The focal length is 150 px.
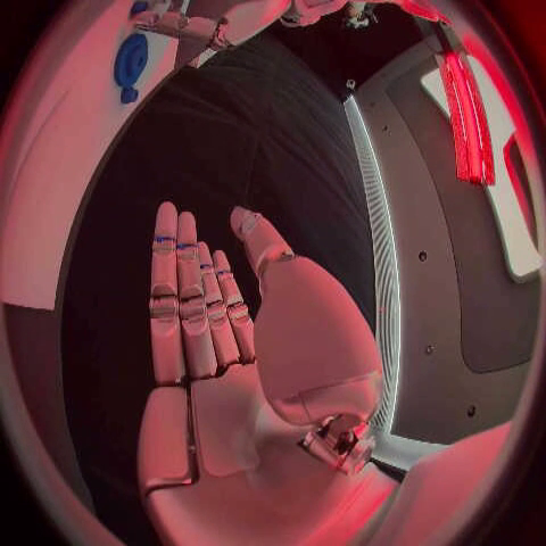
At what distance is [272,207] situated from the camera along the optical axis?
29.74 inches

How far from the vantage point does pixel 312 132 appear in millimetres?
1142

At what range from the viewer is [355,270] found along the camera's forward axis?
118.6cm

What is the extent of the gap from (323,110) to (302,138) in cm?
88.3

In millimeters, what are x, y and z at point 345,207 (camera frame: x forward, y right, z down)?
(1239, 673, -461)

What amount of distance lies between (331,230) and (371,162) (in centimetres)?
143.0

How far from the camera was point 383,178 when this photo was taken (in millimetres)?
1490

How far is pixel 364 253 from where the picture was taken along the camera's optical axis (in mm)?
1326

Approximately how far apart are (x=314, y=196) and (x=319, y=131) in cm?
72.7

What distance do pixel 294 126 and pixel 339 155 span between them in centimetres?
69.3

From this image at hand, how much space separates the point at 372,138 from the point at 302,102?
1.269 meters

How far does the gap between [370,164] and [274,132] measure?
1582 mm

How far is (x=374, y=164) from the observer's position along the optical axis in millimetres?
1580

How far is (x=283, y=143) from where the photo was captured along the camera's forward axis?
0.889 meters

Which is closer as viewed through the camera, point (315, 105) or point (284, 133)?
point (284, 133)

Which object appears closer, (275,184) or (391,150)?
(275,184)

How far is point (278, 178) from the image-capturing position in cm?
81.6

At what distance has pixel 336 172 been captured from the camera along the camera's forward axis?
1253 mm

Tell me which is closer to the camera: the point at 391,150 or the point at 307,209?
the point at 307,209

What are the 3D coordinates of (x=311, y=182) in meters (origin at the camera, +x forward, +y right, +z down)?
(0.998, 0.291, -0.506)

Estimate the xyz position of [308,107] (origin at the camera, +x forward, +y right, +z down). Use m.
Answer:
(1.207, 0.398, -1.347)
